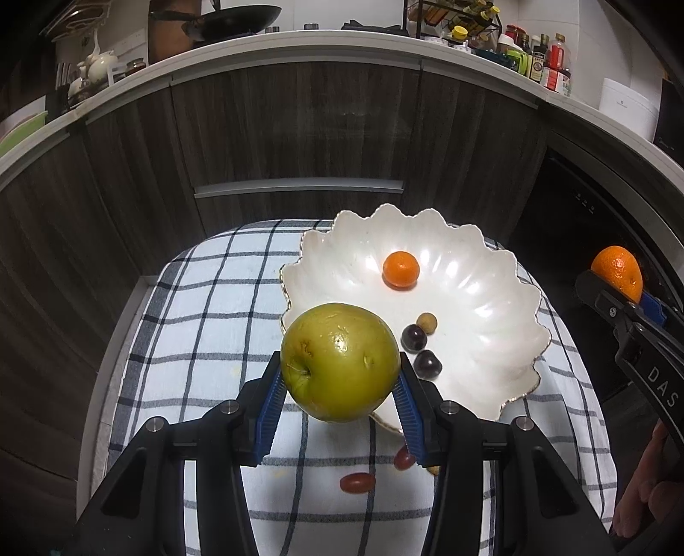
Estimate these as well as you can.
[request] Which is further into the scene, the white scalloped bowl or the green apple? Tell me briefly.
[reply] Farther: the white scalloped bowl
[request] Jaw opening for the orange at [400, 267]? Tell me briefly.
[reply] Maybe 0.044 m.
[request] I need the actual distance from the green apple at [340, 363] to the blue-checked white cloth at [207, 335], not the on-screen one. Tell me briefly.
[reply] About 0.240 m.
